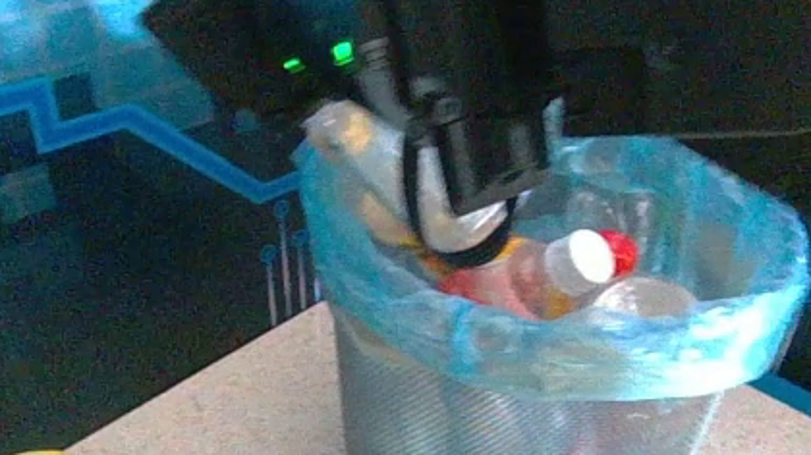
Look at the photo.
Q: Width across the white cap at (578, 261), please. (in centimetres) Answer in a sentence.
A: The real width of the white cap at (578, 261) is roughly 3.5 centimetres.
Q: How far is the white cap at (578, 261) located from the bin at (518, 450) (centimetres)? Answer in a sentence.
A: A straight line from the white cap at (578, 261) to the bin at (518, 450) would be 9.5 centimetres long.
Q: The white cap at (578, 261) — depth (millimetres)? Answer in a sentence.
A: The white cap at (578, 261) has a depth from the camera of 366 millimetres.
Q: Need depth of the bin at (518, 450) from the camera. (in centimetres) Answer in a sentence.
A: In camera coordinates, the bin at (518, 450) has a depth of 36.0 centimetres.
